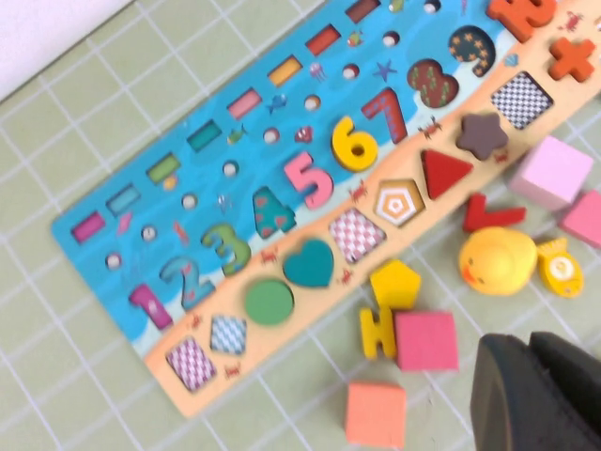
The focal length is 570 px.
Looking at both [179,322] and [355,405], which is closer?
[355,405]

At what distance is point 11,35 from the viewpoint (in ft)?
1.425

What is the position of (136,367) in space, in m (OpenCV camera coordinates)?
(-0.123, 0.101, 0.424)

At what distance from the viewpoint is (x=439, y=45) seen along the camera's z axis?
1.472ft

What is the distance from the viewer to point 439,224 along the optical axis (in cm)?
42.7

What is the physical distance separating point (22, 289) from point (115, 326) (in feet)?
0.263

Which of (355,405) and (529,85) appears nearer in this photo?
(355,405)

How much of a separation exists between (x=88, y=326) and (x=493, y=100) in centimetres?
35.1

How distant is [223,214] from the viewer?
0.436 meters

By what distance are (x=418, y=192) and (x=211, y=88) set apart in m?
0.183

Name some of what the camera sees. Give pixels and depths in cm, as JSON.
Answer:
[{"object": "board", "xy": [208, 188], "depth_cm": 44.0}]

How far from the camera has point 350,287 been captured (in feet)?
1.376

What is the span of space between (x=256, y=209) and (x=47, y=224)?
166 mm

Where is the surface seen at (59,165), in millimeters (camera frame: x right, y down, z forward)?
(-193, -52, 458)

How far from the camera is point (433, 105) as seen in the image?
440 mm

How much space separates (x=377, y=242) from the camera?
0.424 m

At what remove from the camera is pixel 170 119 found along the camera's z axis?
45.7cm

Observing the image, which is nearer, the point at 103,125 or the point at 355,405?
the point at 355,405
